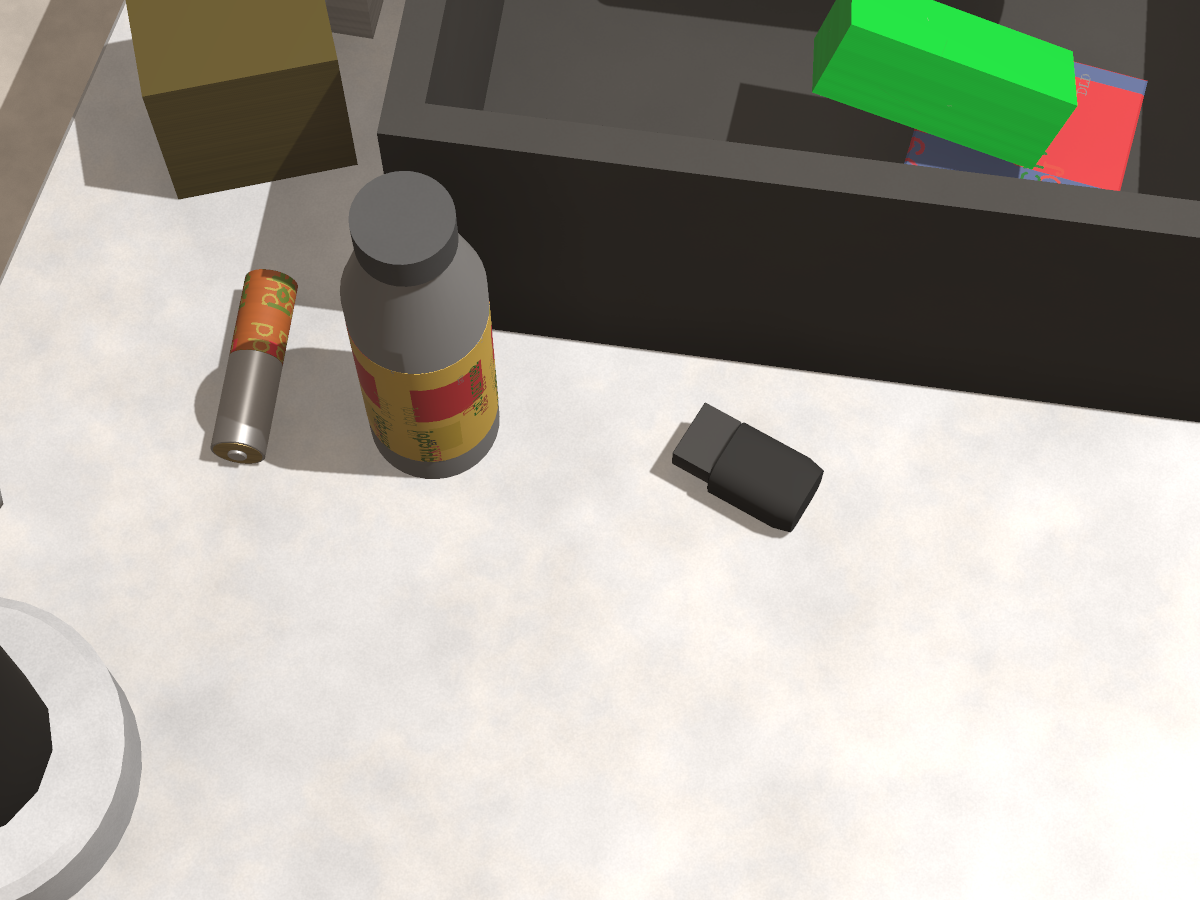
Report the depth value at the battery at (254, 367).
Answer:
69.9 cm
Looking at this photo, what's the depth of pixel (833, 252)?
Answer:
64.3 cm
i need the depth for the block at (946, 75)
Answer:
68.1 cm
What is the distance between the camera and the bottle at (420, 328)?
Answer:
60.8 cm
Check whether the distance from the camera to the plug at (748, 468) is below 100 cm. (Y/N)
Answer:
Y
Please give distance of pixel (616, 465) from the block at (946, 75).
Answer:
16.8 cm
Which one is closer to the lens, pixel (690, 122) or pixel (75, 833), in this image?
Answer:
pixel (75, 833)
